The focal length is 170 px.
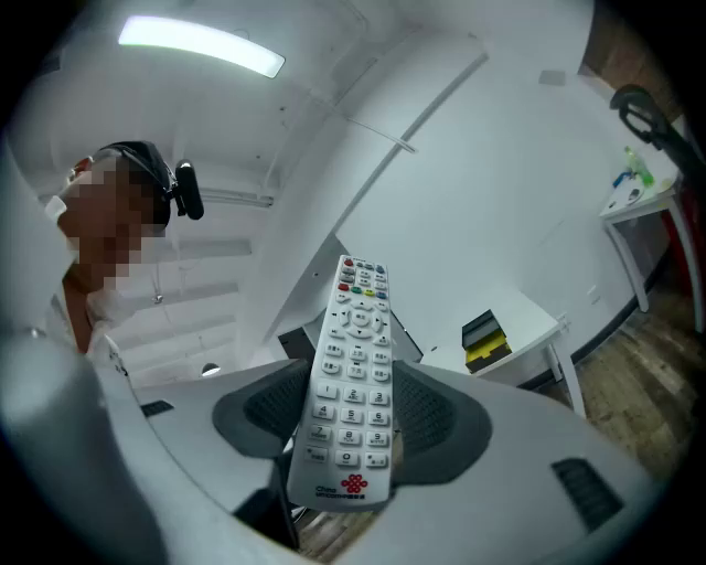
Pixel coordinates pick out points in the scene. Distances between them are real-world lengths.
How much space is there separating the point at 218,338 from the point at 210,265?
9.590 feet

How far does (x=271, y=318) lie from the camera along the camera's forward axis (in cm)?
267.1

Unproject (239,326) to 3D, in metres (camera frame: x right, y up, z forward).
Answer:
(-3.073, -1.242, 4.040)

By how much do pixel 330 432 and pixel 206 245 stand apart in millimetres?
3278

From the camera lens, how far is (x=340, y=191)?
1.468 metres

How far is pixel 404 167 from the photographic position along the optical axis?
1.128 m

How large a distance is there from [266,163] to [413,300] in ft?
7.740

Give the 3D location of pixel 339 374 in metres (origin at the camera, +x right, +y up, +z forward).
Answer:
(-0.007, -0.056, 0.093)

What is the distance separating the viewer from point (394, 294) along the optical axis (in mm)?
1363

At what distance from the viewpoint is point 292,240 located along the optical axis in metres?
1.994

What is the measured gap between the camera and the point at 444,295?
1.126 meters

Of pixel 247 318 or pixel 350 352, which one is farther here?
pixel 247 318

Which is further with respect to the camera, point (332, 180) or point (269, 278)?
point (269, 278)

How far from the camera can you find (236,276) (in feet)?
10.740

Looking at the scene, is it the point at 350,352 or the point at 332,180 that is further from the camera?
the point at 332,180

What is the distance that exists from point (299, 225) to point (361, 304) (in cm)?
199.1

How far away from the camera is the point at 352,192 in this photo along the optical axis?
1389 mm

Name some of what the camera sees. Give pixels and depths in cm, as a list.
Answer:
- remote control (351, 386): 8.8 cm
